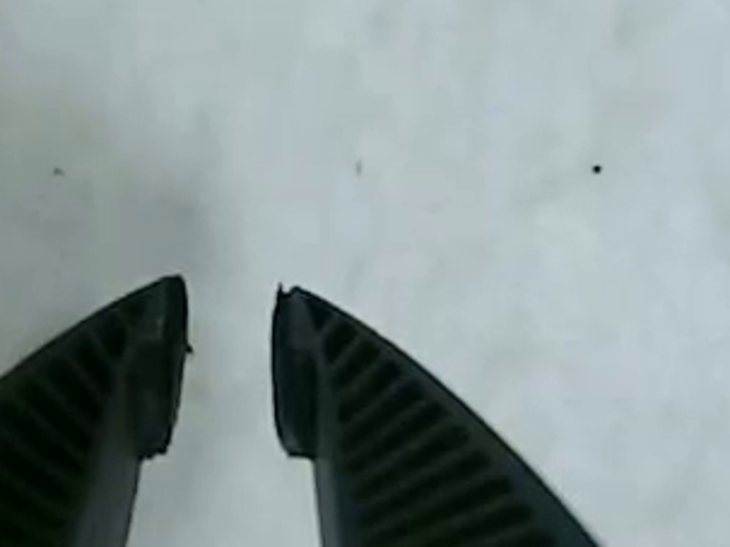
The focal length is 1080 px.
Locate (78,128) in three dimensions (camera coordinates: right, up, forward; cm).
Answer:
(-4.5, 2.3, 16.6)

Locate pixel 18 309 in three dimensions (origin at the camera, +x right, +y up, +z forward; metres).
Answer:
(-0.055, -0.006, 0.168)

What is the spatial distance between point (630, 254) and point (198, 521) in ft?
0.285

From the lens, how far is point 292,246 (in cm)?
17.8

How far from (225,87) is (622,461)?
97 millimetres

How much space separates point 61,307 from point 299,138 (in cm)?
4.7

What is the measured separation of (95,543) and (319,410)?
0.029 metres

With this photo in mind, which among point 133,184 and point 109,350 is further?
point 133,184

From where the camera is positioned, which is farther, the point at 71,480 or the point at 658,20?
the point at 658,20

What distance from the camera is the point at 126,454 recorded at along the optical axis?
0.118 metres

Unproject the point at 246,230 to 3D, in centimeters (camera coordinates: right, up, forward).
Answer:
(-1.9, 0.7, 17.5)

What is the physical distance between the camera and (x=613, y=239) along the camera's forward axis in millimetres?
192

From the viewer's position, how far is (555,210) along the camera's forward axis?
0.189 metres

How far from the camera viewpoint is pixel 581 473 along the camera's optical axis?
0.651ft

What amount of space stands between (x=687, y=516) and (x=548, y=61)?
87mm

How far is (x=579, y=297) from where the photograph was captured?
19.3 centimetres

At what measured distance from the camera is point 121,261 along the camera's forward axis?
17.1 centimetres

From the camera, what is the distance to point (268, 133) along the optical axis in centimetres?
17.4

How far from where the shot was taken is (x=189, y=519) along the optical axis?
18.0 cm

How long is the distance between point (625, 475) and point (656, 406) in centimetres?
1.4

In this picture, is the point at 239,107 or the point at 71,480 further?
the point at 239,107
